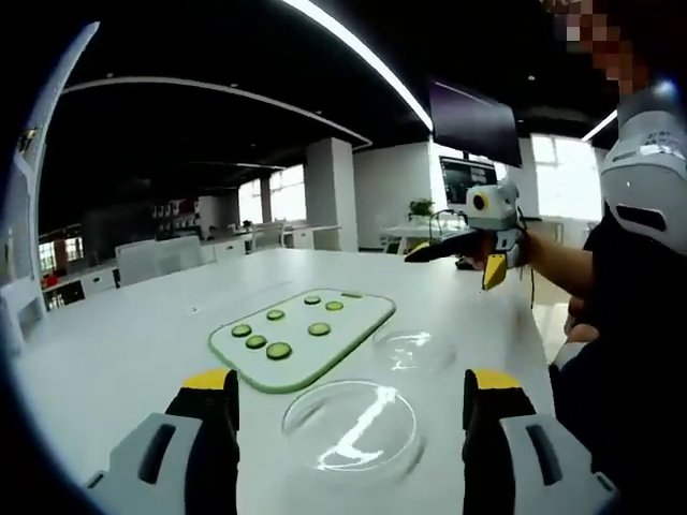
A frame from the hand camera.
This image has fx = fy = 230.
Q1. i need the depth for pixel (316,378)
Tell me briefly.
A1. Roughly 8.6 in.

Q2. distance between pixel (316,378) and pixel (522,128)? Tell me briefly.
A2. Around 213.0 in.

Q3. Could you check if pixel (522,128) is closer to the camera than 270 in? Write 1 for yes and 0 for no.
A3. 1

